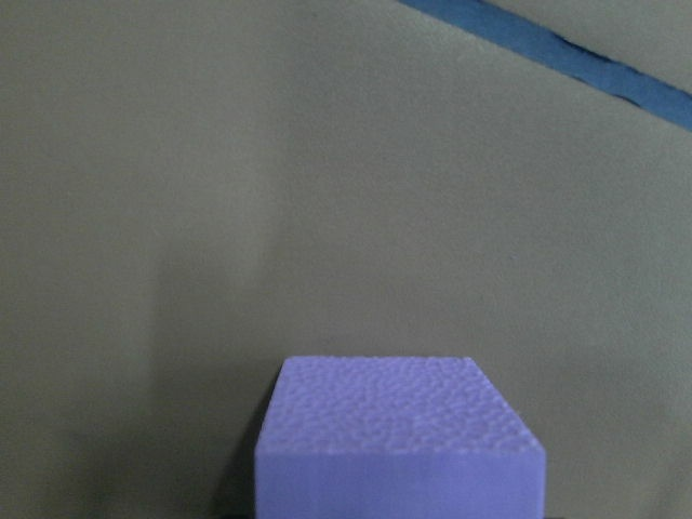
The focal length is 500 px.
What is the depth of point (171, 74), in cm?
14.9
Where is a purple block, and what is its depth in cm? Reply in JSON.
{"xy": [369, 437], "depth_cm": 10.9}
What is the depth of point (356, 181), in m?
0.154
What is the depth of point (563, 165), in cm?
15.5
